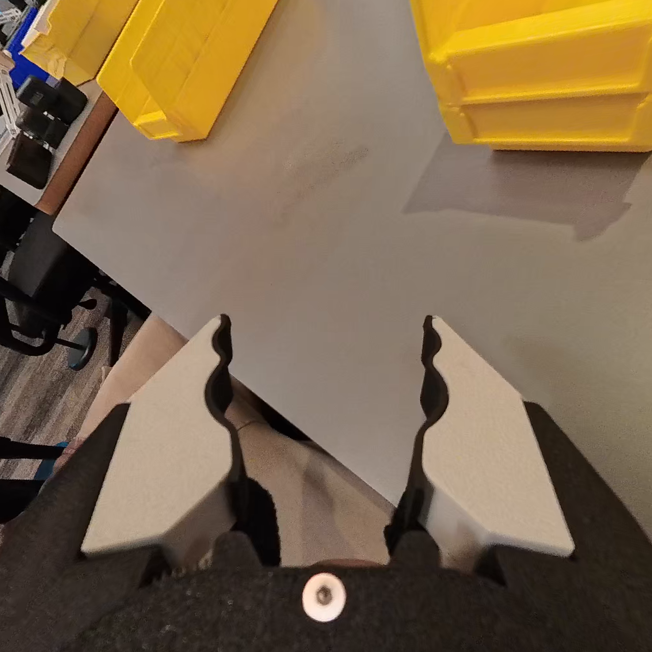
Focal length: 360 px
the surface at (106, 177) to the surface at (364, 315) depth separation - 412 millimeters
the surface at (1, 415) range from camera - 2295 millimeters
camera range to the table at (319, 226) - 292 millimeters
